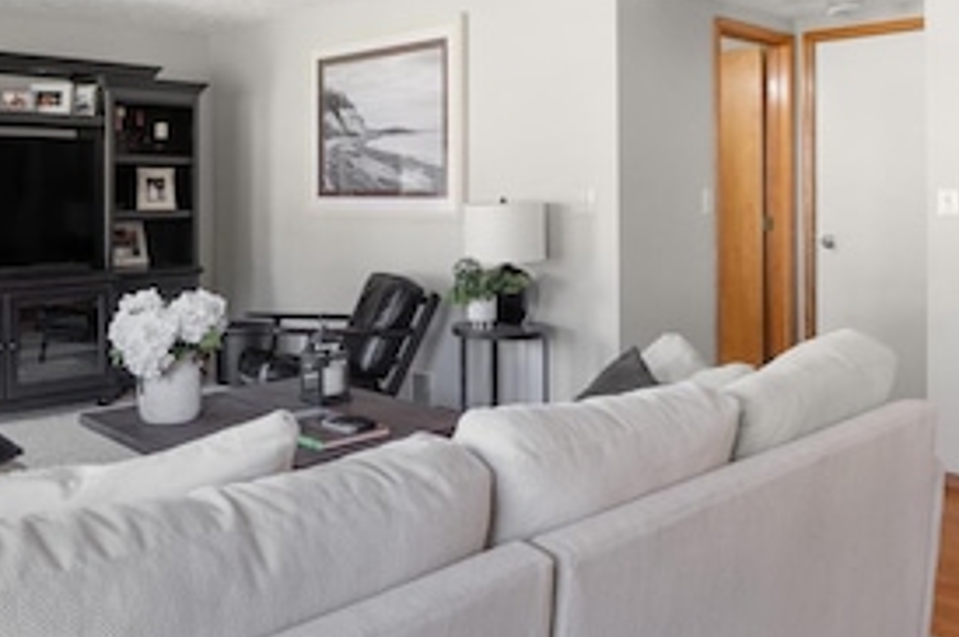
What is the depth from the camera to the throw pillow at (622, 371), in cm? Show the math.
Edge pixels: (575, 401), (658, 381)
Physical span across the line of sight ≈ 21.4 cm
Span in pixels = √((658 - 575)² + (401 - 381)²) = 85 px
Focal length ≈ 1000 px
Depth = focal length · physical span / span in pixels = 1000 · 21.4 / 85 = 251.8 cm
